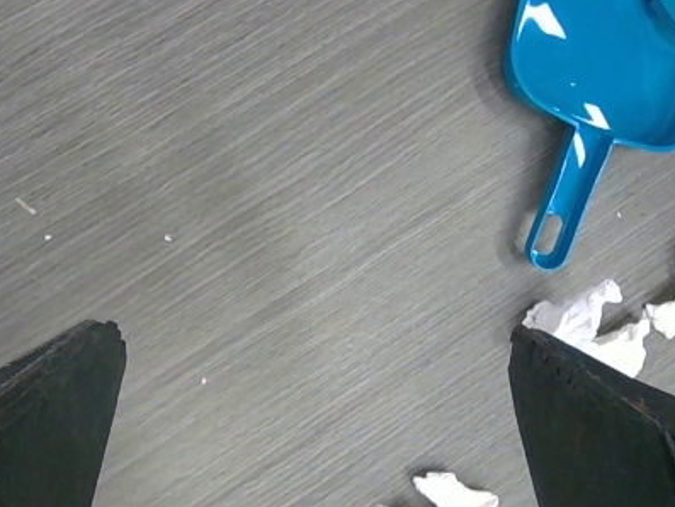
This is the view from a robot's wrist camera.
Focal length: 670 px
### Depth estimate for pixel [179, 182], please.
Approximately 32.3 centimeters.

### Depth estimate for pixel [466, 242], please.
Approximately 35.1 centimeters.

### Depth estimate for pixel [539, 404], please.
Approximately 12.9 centimeters.

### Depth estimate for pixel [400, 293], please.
Approximately 34.6 centimeters.

